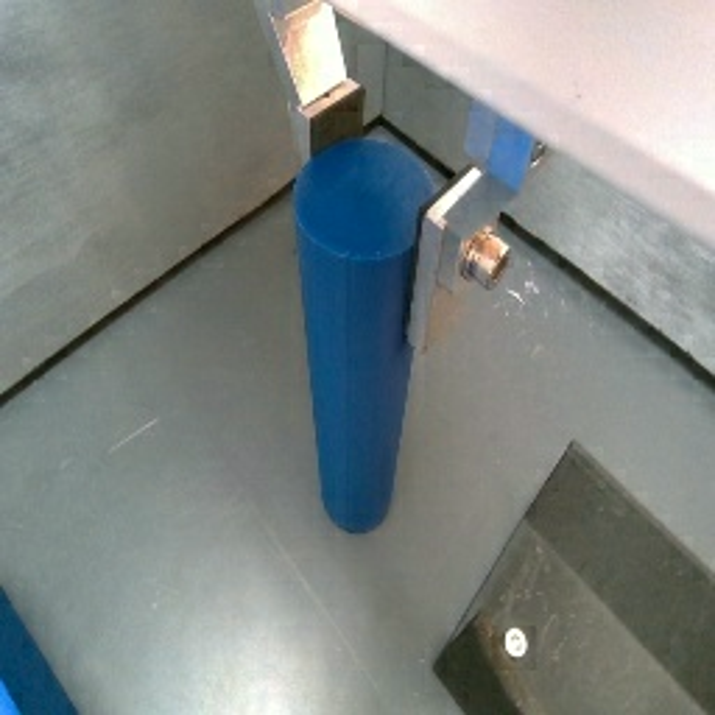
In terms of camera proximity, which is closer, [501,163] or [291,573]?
[501,163]

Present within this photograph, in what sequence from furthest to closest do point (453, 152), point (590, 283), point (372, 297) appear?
1. point (453, 152)
2. point (590, 283)
3. point (372, 297)

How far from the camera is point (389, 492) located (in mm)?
221

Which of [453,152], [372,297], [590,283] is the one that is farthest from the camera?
[453,152]

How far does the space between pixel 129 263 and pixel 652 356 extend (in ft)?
1.171

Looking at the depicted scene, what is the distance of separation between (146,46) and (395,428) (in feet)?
0.835

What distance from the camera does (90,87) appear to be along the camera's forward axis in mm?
272

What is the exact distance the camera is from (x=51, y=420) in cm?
26.0

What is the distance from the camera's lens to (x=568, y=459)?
222 millimetres

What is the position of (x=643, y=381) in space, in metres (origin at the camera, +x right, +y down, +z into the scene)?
(0.193, 0.010, 0.284)

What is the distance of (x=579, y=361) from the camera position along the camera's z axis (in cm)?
29.0

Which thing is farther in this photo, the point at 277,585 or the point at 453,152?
the point at 453,152

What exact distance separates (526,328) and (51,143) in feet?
1.040

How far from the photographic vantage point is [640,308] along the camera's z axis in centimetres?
29.8

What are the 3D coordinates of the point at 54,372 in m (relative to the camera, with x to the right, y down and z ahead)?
(-0.187, 0.006, 0.275)

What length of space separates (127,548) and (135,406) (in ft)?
0.219

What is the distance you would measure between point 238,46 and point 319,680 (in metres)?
0.316

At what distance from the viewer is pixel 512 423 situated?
0.268m

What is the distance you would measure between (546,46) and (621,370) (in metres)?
0.274

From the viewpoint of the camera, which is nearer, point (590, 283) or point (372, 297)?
point (372, 297)

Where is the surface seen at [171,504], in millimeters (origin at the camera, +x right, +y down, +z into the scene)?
(-97, 59, 239)

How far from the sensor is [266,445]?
0.257m

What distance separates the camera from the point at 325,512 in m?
0.238
